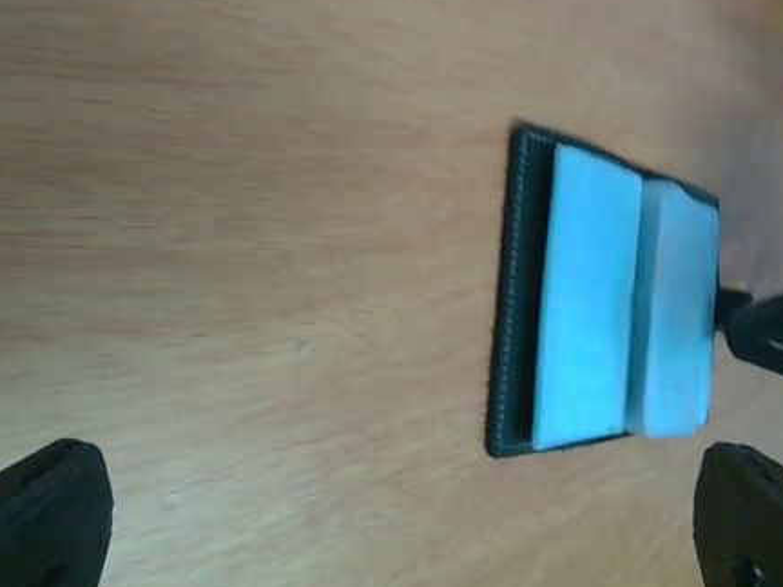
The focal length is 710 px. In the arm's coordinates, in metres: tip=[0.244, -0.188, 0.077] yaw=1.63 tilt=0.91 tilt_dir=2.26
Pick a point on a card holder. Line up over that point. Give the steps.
Card holder: at (604, 298)
Spot straight below the gripper: (156, 401)
Offset right in the picture: about 0.161 m
Offset up in the picture: about 0.015 m
Picture right, in the arm's axes = (cos(yaw), sin(yaw)) = (cos(1.63), sin(1.63)) = (-0.059, 0.998)
Picture up, in the arm's axes = (-sin(yaw), cos(yaw)) = (-0.998, -0.059)
Move = offset right * picture right + offset up * picture up = 0.161 * (-0.059, 0.998) + 0.015 * (-0.998, -0.059) = (-0.024, 0.160) m
New position = tip + move = (0.244, -0.188) + (-0.024, 0.160) = (0.220, -0.028) m
Distance to move = sqrt((-0.024)^2 + 0.160^2) = 0.162 m
Already lined up (within 0.02 m)? 0.162 >= 0.02, so no
